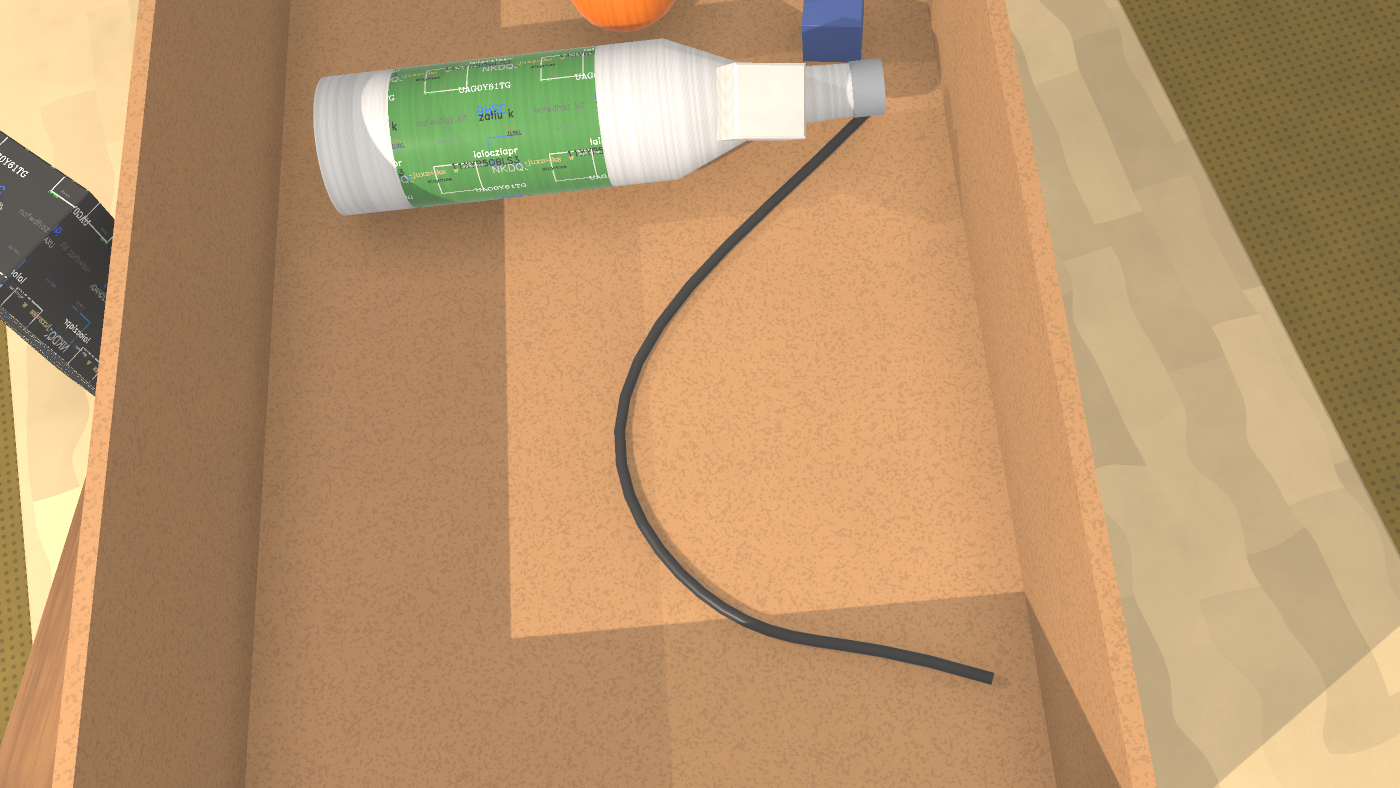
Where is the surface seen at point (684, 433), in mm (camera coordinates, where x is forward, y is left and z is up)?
(760, 8, -21)

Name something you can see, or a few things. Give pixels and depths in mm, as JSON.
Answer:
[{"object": "cube", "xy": [761, 101], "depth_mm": 739}, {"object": "block", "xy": [832, 30], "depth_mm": 818}]

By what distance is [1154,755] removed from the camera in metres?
0.678

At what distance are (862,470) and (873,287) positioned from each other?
105mm

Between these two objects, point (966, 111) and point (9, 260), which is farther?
point (966, 111)

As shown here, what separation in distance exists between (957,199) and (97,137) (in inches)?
20.09

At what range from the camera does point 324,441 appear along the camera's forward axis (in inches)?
30.57

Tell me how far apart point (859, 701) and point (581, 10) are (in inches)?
16.39

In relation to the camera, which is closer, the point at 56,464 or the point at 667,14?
the point at 56,464

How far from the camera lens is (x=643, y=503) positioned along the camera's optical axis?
0.746 meters

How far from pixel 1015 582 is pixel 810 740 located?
0.414 ft

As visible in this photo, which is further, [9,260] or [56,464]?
[56,464]

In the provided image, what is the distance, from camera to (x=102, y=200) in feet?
2.814

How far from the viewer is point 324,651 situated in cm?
72.9

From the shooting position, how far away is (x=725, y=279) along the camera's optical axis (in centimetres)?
79.4

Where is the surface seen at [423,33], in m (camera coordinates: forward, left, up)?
(0.881, 0.167, 0.217)

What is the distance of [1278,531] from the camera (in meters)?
0.715

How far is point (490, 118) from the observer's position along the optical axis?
0.763 metres
